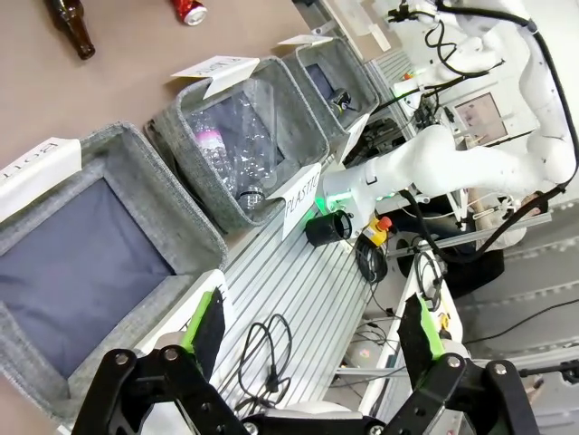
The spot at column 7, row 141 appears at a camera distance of 0.328 m.
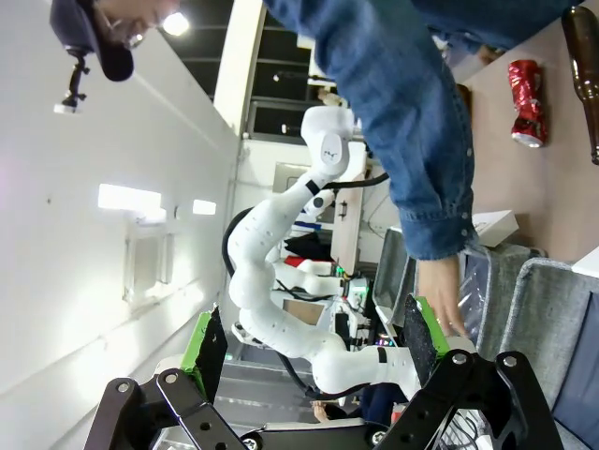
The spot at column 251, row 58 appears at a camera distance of 4.655 m.
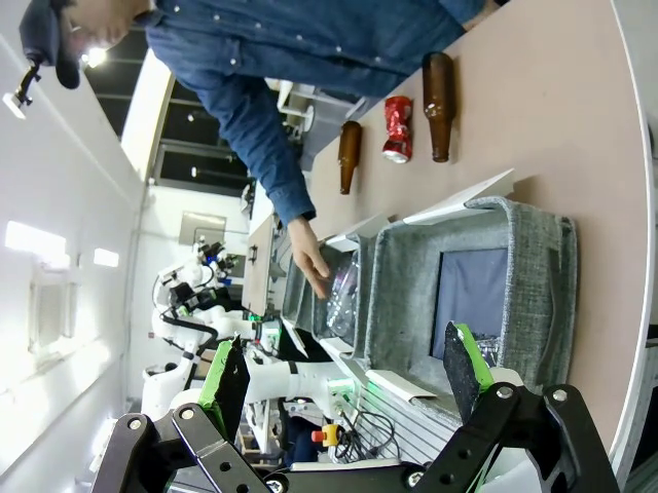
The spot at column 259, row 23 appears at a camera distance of 0.610 m.
